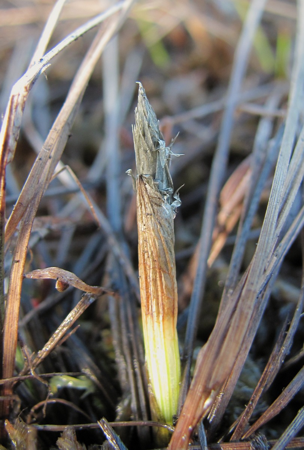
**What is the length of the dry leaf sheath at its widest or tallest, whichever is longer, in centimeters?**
5.3

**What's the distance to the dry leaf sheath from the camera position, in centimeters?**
7.1

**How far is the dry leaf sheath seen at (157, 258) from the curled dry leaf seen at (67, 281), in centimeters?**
1.5

